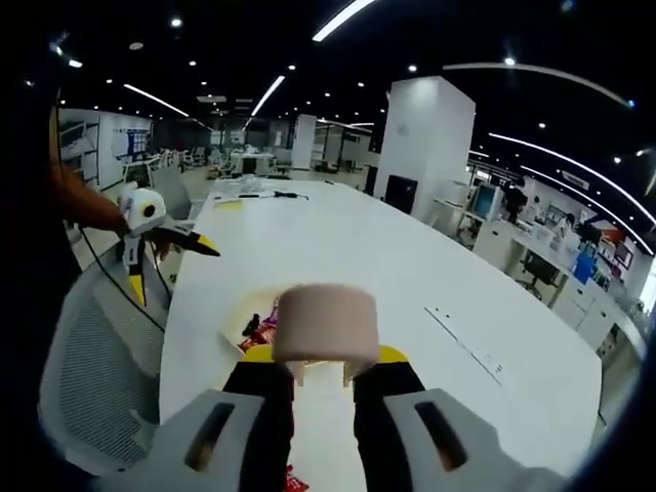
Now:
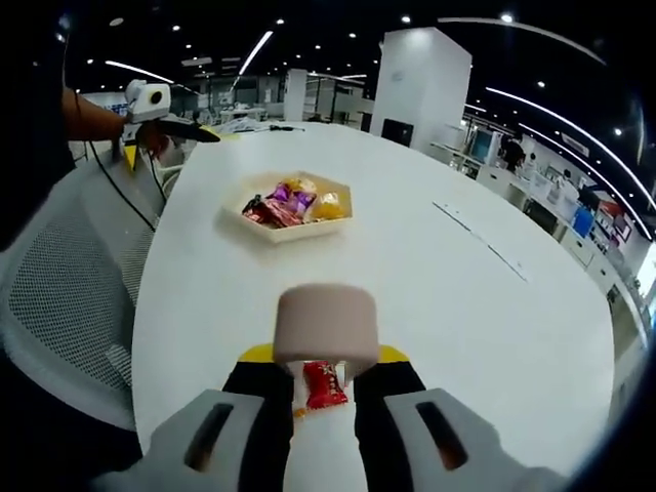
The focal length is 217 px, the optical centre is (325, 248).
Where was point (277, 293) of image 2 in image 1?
hidden
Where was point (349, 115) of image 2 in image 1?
[355, 163]
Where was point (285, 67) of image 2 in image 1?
[295, 112]
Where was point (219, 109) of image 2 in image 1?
[230, 150]
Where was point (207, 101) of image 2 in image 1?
[219, 139]
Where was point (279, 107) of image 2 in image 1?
[287, 154]
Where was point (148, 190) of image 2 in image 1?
[153, 285]
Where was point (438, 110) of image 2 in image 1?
[442, 163]
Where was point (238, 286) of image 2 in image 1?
hidden
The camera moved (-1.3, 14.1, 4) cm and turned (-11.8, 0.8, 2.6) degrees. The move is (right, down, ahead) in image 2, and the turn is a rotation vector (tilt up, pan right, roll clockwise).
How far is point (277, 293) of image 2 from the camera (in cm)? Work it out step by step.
Match in image 1: hidden, so can't triangulate
Depth ≈ 21.6 cm
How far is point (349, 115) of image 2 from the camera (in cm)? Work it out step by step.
Match in image 1: (355, 163)
Lens distortion: too large to triangulate
Depth ≈ 543.6 cm
